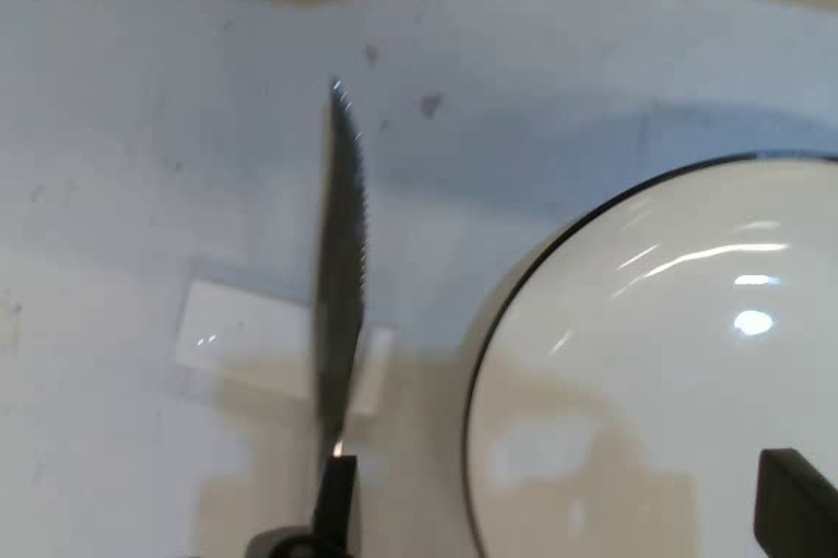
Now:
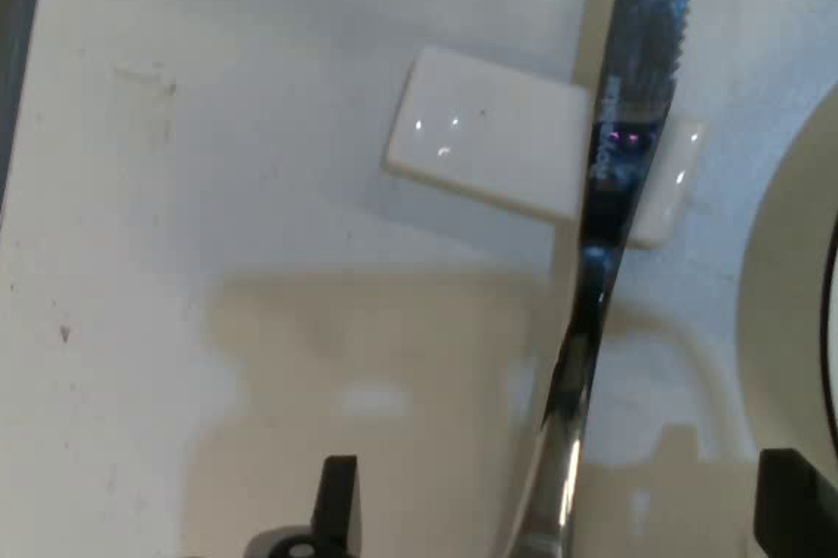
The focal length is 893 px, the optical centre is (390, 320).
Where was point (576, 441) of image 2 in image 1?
out of view
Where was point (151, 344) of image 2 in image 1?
[9, 505]
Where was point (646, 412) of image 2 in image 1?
[380, 536]
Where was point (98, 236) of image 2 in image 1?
out of view
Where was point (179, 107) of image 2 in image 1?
[25, 323]
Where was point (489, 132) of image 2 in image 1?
[244, 339]
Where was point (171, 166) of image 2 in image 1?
[19, 367]
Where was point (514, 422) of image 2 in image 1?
hidden
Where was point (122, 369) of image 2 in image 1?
out of view
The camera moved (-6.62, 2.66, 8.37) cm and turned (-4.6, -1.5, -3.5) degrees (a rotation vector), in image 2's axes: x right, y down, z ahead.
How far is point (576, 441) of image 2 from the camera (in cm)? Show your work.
Same point in image 1: out of view, so can't triangulate
Depth ≈ 23.3 cm
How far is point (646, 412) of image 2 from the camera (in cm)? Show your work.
Same point in image 1: (380, 536)
Lens distortion: small
With the camera's turn undone = (380, 536) rotated by (4.6, 1.5, 3.5) degrees = (393, 461)
Shift in x = 393 − 646 = -253 px
Pixels from centre = 393 − 390 = 3 px
Depth = (focal length × move right − pixels from centre × move ahead) ÷ shift = (893 × (-6.62) − 3 × 8.37) ÷ (-253) = (-5911.66 − 25.11) ÷ (-253) = -5936.77 ÷ (-253) = 23.5 cm
